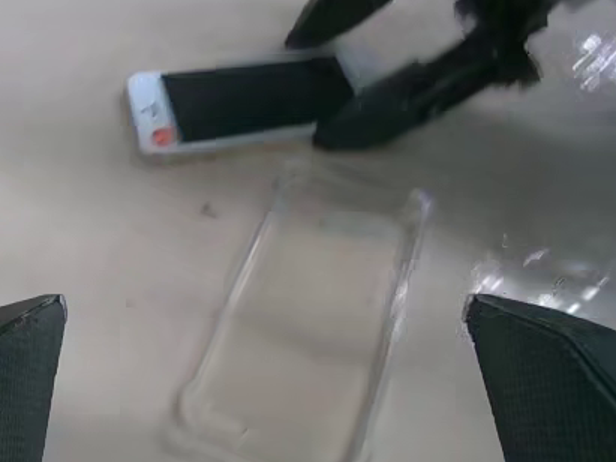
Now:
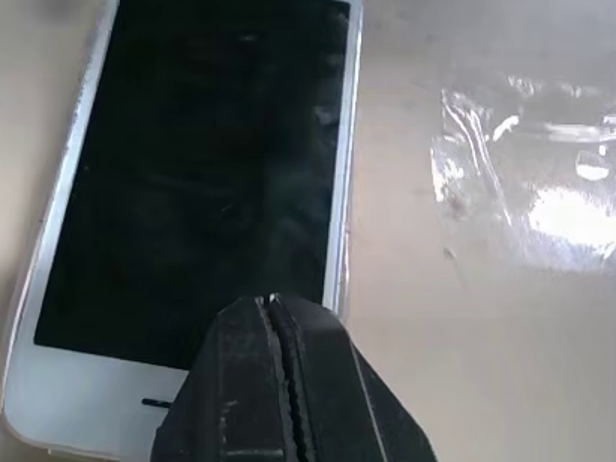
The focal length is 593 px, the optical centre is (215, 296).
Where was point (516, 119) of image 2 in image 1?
[545, 254]
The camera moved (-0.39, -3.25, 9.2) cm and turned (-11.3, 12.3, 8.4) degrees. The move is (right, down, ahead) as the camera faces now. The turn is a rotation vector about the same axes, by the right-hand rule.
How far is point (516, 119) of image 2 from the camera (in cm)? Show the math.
Match in image 1: (545, 254)
Lens distortion: small
With the camera's turn undone = (545, 254) rotated by (11.3, -12.3, -8.4) degrees = (386, 105)
Disparity in x = 386 − 516 = -130 px
Pixels from centre = 386 − 215 = 171 px
Depth = (focal length × move right − pixels from centre × move ahead) / disparity = (593 × (-0.39) − 171 × 9.2) / (-130) = (-231.27 − 1573.2) / (-130) = -1804.47 / (-130) = 13.9 cm
